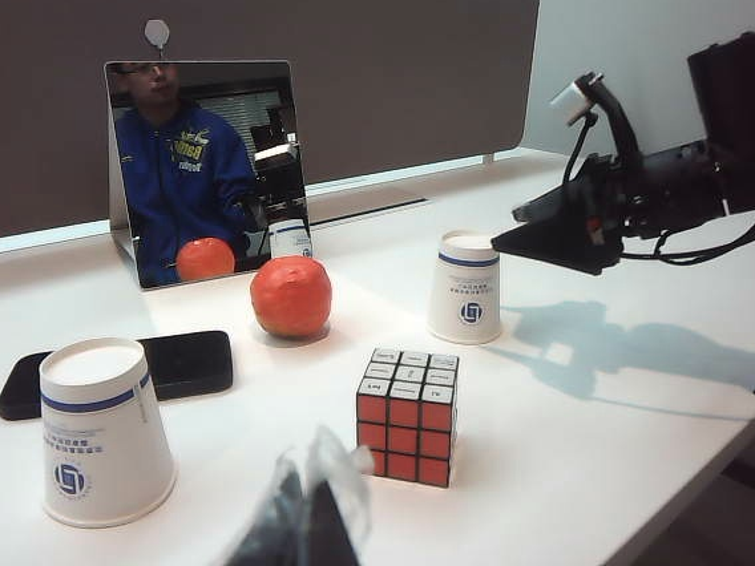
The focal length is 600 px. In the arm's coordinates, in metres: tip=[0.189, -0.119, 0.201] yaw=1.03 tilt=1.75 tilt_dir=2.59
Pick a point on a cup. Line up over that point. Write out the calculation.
Cup: at (109, 472)
Going straight down, the gripper lands: below the image
Gap right in the image ~ -0.134 m
Gap up in the image ~ 0.192 m
Image right, in the arm's axes = (cos(yaw), sin(yaw)) = (cos(1.03), sin(1.03)) = (0.515, 0.857)
Image up, in the arm's axes = (-sin(yaw), cos(yaw)) = (-0.857, 0.515)
Move = gap right * image right + gap up * image up = -0.134 * (0.515, 0.857) + 0.192 * (-0.857, 0.515) = (-0.234, -0.016) m
Goal = tip + move = (0.189, -0.119) + (-0.234, -0.016) = (-0.045, -0.135) m
Distance to move = sqrt((-0.234)**2 + (-0.016)**2) = 0.235 m
Lined up before the move (within 0.02 m)? 0.235 >= 0.02, so no
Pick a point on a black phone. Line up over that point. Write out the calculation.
Black phone: at (189, 363)
Going straight down, the gripper lands: below the image
Gap right in the image ~ -0.136 m
Gap up in the image ~ 0.342 m
Image right, in the arm's axes = (cos(yaw), sin(yaw)) = (cos(1.03), sin(1.03)) = (0.515, 0.857)
Image up, in the arm's axes = (-sin(yaw), cos(yaw)) = (-0.857, 0.515)
Move = gap right * image right + gap up * image up = -0.136 * (0.515, 0.857) + 0.342 * (-0.857, 0.515) = (-0.363, 0.060) m
Goal = tip + move = (0.189, -0.119) + (-0.363, 0.060) = (-0.174, -0.059) m
Distance to move = sqrt((-0.363)**2 + 0.060**2) = 0.368 m
Lined up before the move (within 0.02 m)? 0.368 >= 0.02, so no
